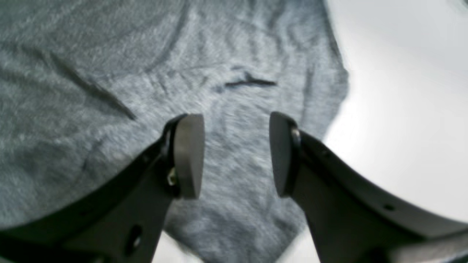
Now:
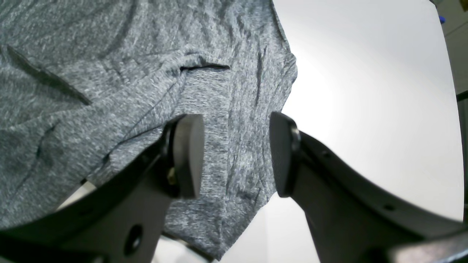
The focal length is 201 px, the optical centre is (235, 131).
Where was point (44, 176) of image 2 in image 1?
[87, 190]
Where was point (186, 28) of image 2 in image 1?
[232, 40]
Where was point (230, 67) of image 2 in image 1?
[276, 83]
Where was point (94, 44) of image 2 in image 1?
[142, 57]
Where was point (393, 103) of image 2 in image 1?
[459, 129]
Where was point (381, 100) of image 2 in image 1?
[445, 125]
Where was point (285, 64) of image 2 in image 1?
[336, 81]
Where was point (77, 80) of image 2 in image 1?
[125, 95]
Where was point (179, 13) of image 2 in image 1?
[226, 24]
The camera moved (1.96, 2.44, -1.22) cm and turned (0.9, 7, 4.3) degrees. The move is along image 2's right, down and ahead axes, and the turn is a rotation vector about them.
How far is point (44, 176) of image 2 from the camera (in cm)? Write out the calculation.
In image 1: (87, 190)
Lens distortion: small
With the camera's turn undone = (87, 190) rotated by (-0.9, -7, -4.3) degrees = (50, 213)
Disparity in y = 213 - 176 = 37 px
Pixels from centre = 213 - 131 = 82 px
Depth = (focal length * move down - pixels from centre * move ahead) / disparity = (201 * 2.44 - 82 * (-1.22)) / 37 = (490.44 - (-100.04)) / 37 = 590.48 / 37 = 16.0 cm
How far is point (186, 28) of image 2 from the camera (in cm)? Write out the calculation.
In image 1: (232, 40)
Lens distortion: small
With the camera's turn undone = (232, 40) rotated by (-0.9, -7, -4.3) degrees = (201, 44)
Disparity in y = 44 - 28 = 16 px
Pixels from centre = 44 - 131 = -87 px
Depth = (focal length * move down - pixels from centre * move ahead) / disparity = (201 * 2.44 - (-87) * (-1.22)) / 16 = (490.44 - 106.14) / 16 = 384.3 / 16 = 24.0 cm
